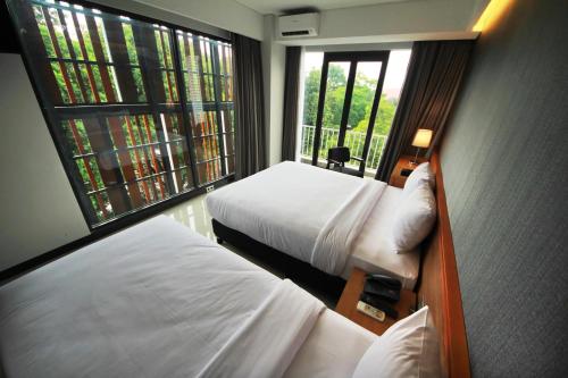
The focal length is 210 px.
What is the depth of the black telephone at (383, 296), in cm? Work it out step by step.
Edges: (362, 290), (399, 300)
Actual span across the line of sight ~ 22.5 cm
Span in the image = sqrt((399 - 362)**2 + (300 - 290)**2) = 38 px
Depth = focal length * actual span / span in the image = 210 * 22.5 / 38 = 124.3 cm
